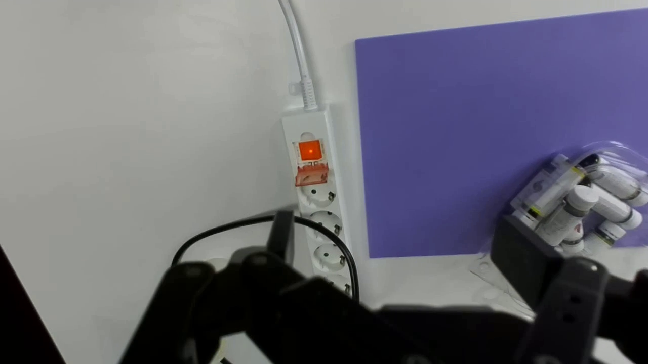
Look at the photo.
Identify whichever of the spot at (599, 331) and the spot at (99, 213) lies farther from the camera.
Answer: The spot at (99, 213)
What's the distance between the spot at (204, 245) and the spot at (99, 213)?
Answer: 5.4 inches
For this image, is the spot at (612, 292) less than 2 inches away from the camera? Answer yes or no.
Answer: No
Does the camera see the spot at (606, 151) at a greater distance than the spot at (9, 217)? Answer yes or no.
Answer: No
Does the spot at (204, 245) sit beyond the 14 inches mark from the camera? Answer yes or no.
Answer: Yes
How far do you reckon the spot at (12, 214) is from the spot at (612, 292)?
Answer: 24.2 inches
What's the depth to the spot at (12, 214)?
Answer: 18.9 inches
